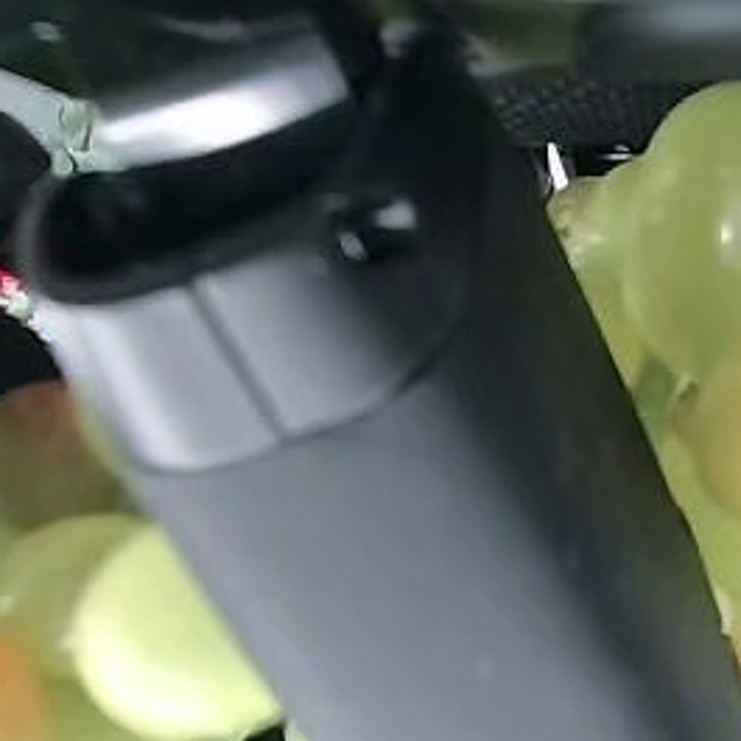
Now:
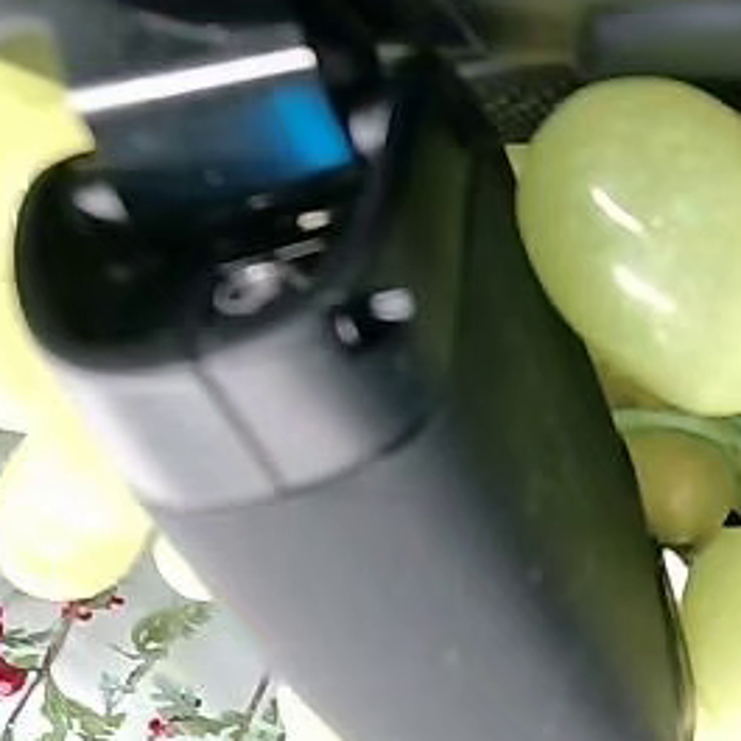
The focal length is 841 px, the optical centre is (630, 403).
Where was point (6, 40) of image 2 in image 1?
moved
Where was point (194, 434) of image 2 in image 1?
moved
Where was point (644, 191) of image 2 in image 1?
moved
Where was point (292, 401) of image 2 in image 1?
moved
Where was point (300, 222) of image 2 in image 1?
moved
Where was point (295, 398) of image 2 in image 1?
moved
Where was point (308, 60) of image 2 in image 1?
moved
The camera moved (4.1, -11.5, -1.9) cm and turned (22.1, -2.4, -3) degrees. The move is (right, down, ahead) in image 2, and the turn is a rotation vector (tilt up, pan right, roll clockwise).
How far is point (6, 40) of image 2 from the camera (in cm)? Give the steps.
In image 1: it moved, so can't triangulate
Depth ≈ 5.6 cm
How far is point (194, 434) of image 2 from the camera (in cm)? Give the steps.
In image 1: it moved, so can't triangulate
Depth ≈ 5.4 cm
